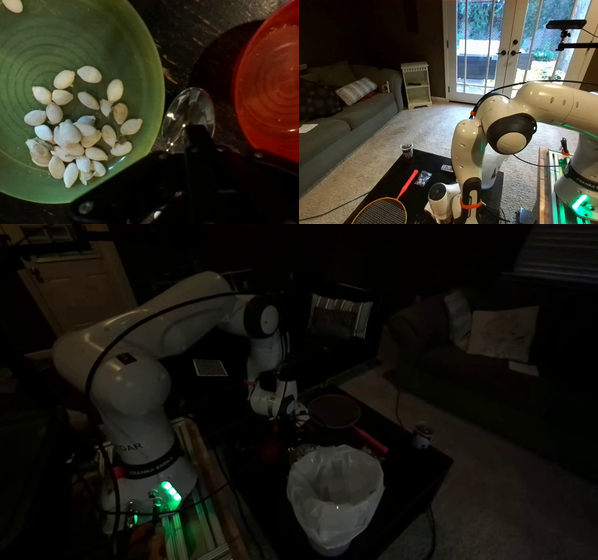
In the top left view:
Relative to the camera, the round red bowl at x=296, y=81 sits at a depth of 7 inches.
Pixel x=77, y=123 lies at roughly 7 inches from the camera.
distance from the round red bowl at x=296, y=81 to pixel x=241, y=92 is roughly 2 inches
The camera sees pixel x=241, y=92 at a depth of 7 inches.
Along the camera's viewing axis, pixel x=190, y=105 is 7 inches out.
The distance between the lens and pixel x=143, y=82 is 7 inches.
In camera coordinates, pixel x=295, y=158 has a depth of 6 inches.
